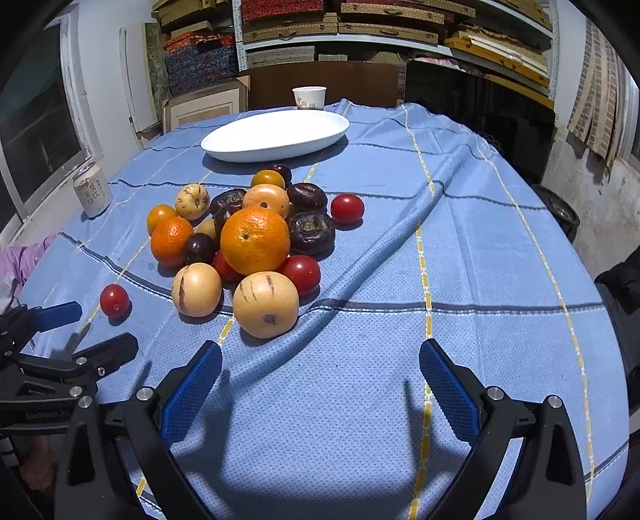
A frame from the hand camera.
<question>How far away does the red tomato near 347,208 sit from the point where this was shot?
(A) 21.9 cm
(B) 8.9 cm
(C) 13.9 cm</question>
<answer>(A)</answer>
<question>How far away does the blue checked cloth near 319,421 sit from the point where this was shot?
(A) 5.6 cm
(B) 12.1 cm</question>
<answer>(B)</answer>
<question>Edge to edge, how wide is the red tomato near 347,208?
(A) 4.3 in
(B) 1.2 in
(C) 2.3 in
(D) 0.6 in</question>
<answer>(B)</answer>
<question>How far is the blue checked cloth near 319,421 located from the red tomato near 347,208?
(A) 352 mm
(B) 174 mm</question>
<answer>(B)</answer>
